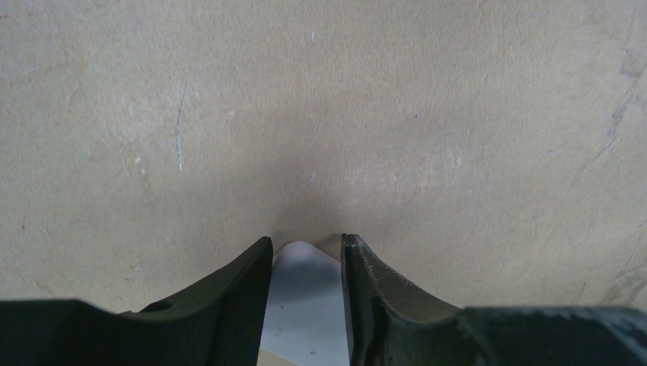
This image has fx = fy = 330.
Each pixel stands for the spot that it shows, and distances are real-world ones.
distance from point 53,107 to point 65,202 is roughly 3.9 centimeters
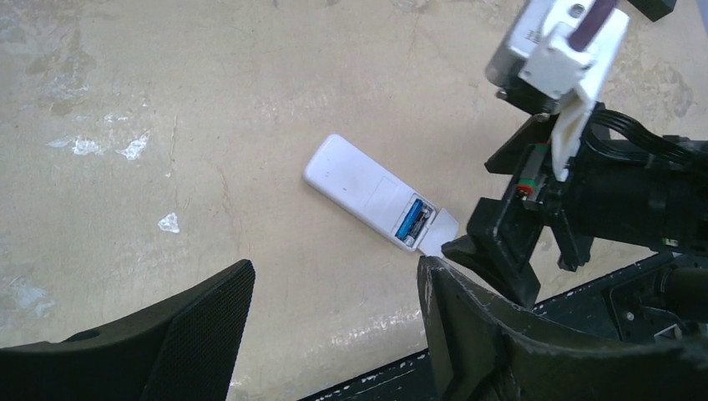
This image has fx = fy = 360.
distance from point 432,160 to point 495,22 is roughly 19.6 centimeters
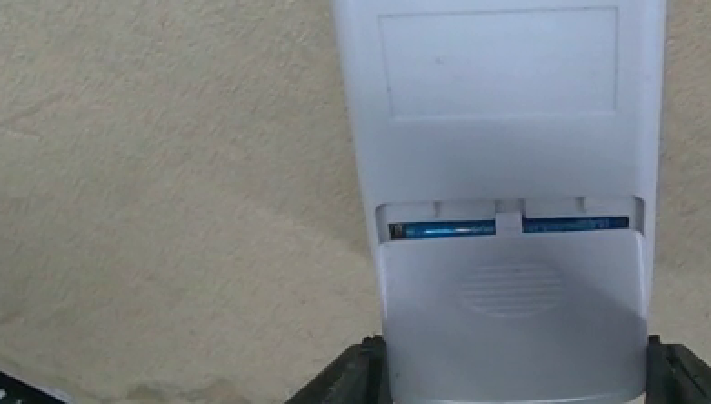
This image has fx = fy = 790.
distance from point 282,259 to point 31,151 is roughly 5.3 centimeters
